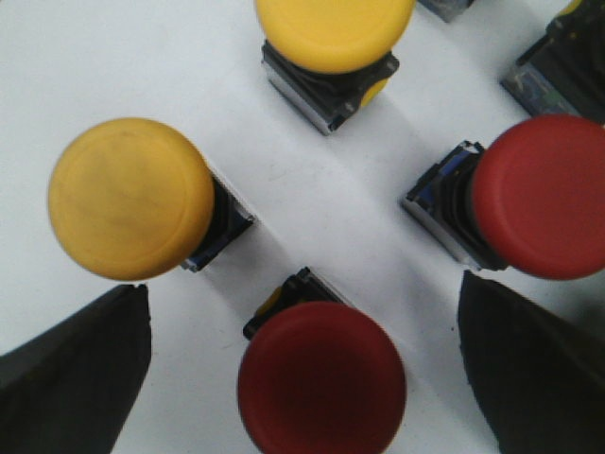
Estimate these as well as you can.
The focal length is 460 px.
1. Of point (x=289, y=330) and point (x=532, y=287), is the latter farther from the camera? Write 1 for yes and 0 for no.
1
2. Measure the straight-line distance from point (x=326, y=136) to point (x=230, y=430). Use millimetres. Digits only.
117
3. Is the camera more than 350 millimeters away from point (x=447, y=354)? Write 1 for yes and 0 for no.
0
4. need distance point (x=447, y=354) to point (x=349, y=421)
Use millimetres. Digits only.
85
